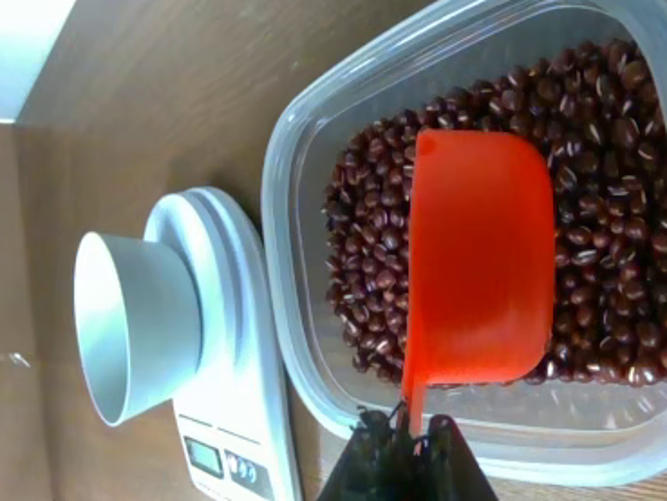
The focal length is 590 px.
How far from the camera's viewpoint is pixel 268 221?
0.723 feet

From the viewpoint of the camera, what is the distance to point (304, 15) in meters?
0.33

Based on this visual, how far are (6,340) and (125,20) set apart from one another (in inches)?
28.87

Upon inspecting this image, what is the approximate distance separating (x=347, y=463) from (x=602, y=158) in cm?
10.6

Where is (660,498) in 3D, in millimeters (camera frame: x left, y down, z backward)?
(-106, 80, -179)

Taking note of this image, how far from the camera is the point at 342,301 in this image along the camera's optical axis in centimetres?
21.9

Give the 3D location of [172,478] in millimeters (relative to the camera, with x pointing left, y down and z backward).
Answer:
(144, 209, -572)

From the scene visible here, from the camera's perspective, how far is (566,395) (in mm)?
157

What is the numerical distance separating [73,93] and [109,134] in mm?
162

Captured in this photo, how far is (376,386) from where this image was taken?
20.7 cm

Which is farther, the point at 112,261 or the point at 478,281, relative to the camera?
the point at 112,261

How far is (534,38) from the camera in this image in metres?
0.14

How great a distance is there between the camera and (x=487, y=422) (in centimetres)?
15.8

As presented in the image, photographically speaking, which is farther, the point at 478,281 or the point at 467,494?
the point at 478,281

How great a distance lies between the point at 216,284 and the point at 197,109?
0.17 metres

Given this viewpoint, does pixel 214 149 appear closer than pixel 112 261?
No

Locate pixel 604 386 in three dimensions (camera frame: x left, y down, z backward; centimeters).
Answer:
(-7.3, 3.7, -15.0)

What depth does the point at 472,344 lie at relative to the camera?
104 millimetres

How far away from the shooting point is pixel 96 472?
81.8 cm

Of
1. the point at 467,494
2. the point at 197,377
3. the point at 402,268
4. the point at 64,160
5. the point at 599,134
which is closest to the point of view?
the point at 467,494

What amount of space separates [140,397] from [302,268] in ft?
0.61

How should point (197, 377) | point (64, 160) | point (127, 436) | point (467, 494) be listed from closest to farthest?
point (467, 494)
point (197, 377)
point (127, 436)
point (64, 160)

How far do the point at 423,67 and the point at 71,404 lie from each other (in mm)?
893
